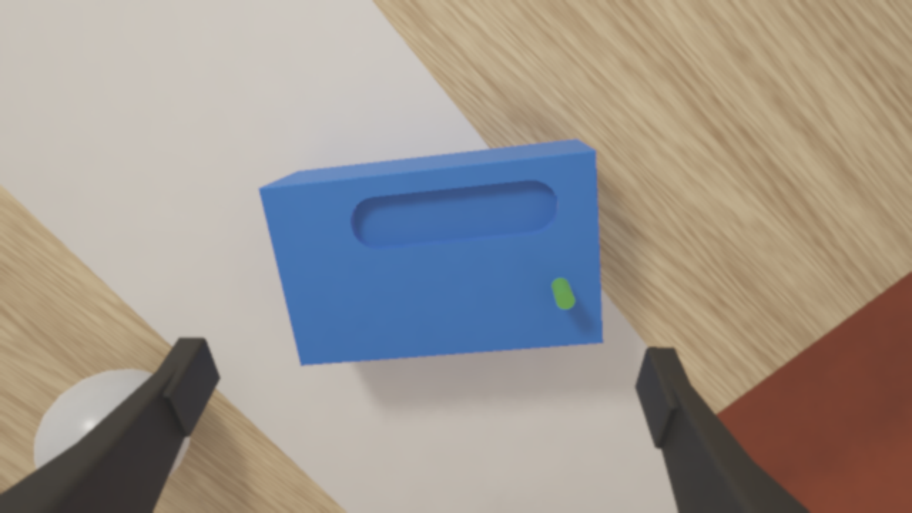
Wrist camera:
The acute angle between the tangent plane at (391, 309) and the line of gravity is 90 degrees.
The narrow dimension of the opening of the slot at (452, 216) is 0.02 metres.
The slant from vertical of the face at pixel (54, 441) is 54 degrees.
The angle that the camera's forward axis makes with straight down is 19 degrees.
